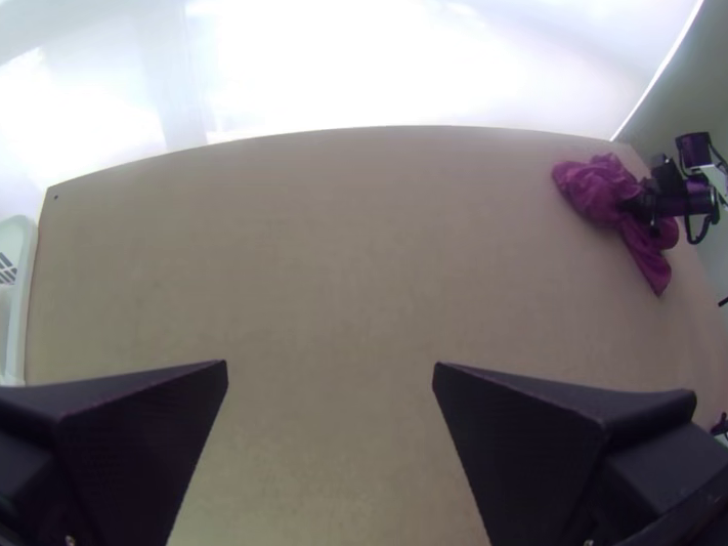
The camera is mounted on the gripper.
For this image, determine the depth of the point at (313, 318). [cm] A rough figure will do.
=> Approx. 33 centimeters
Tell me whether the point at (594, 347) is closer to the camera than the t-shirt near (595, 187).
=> Yes
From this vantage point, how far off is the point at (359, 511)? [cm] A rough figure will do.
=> Approx. 25 centimeters
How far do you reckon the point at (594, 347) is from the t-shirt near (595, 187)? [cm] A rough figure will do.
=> Approx. 26 centimeters
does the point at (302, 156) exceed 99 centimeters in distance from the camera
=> No
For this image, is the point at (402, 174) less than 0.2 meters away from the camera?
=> No
